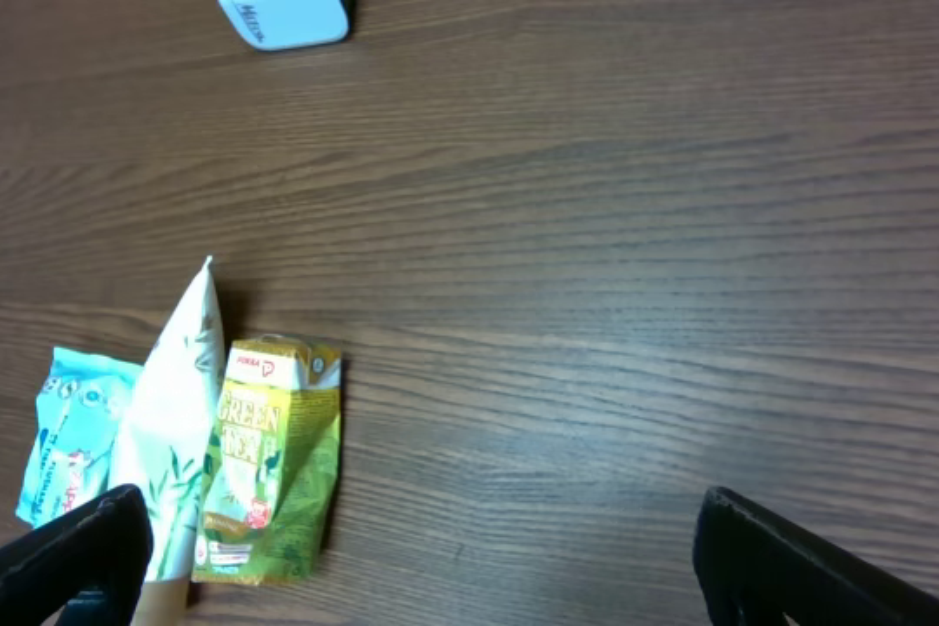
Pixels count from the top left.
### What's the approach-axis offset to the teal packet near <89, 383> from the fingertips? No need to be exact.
24 cm

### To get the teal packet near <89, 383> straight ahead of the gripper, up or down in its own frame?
down

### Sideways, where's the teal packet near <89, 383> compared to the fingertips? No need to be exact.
left by 22 cm

